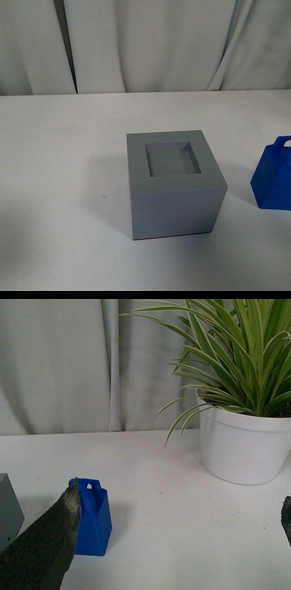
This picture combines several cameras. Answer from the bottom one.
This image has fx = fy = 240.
how far left-right is the white pot located at (247, 441) relative to the hand
[1] 12 cm right
[2] 12 cm left
1
Suppose you drive the end effector forward by 50 cm. Would you still come up short of the white pot located at (247, 441)?
[1] No
[2] Yes
1
